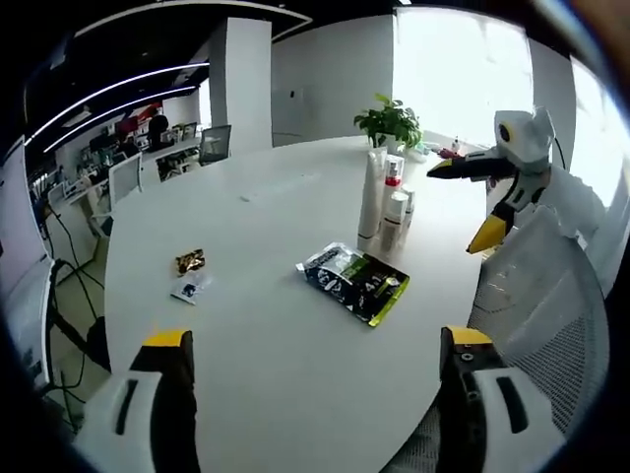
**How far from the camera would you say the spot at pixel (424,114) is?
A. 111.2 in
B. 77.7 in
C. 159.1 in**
B

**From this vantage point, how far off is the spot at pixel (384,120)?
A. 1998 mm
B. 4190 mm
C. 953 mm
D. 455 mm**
C

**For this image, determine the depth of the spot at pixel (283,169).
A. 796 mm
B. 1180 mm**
A

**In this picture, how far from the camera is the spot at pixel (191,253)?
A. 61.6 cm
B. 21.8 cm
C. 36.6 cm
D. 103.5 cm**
C

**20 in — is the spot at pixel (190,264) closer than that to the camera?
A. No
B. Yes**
B

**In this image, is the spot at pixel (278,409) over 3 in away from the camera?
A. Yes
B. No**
A

